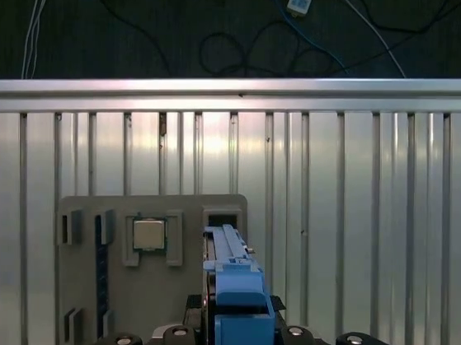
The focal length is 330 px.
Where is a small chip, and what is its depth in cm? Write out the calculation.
Location: (149, 234)
Opposite edges: (149, 218), (149, 250)
Apparent span = 250 - 218 = 32 px
True span ≈ 3.4 cm
Depth = focal length * true span / apparent span = 330 * 3.4 / 32 = 35.1 cm
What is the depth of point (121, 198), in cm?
36.1
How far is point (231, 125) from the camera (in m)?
0.370
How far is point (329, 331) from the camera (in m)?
0.367
